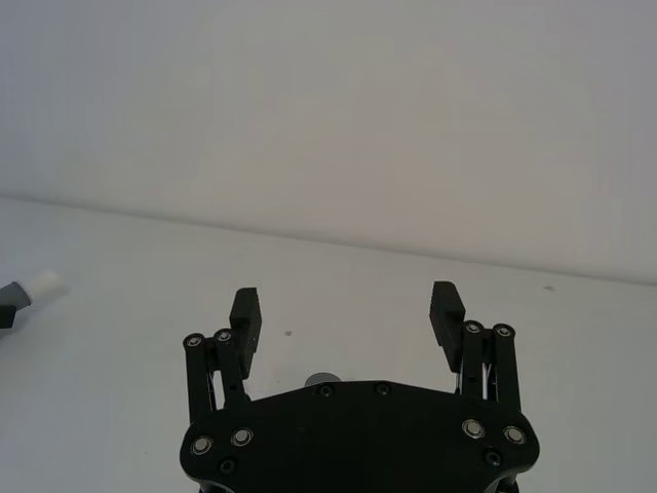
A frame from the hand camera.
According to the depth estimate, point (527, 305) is 14.0 inches from the camera.
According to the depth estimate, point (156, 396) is 11.6 inches from the camera.
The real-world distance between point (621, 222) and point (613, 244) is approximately 1.1 inches.
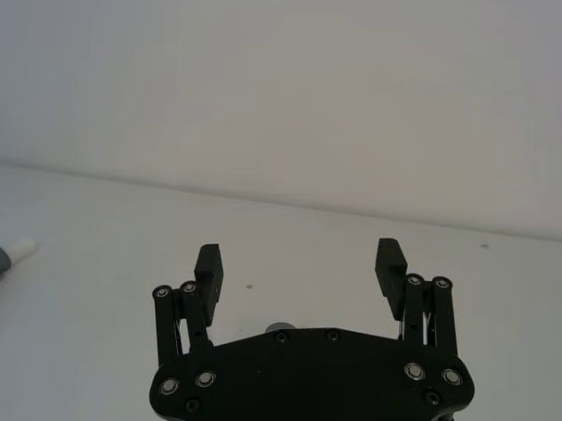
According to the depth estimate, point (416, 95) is 14.5 inches from the camera.
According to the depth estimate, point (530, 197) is 15.4 inches from the camera.
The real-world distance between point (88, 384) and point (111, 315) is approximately 2.5 inches.
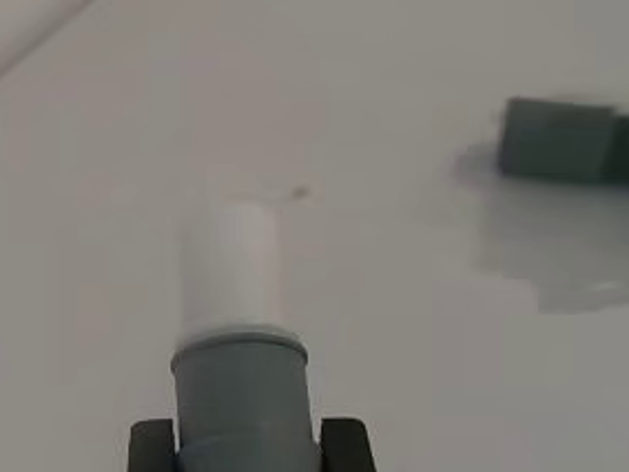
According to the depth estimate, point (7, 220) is 13.4 inches from the camera.
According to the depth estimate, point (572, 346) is 11.4 inches from the camera.
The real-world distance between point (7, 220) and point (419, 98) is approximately 7.0 inches.
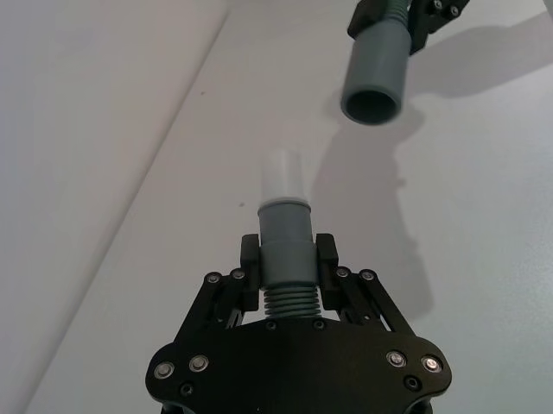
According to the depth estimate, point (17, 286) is 12.4 inches from the camera.
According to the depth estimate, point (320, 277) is 5.5 inches from the camera.
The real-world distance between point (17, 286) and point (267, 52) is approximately 18.1 inches.
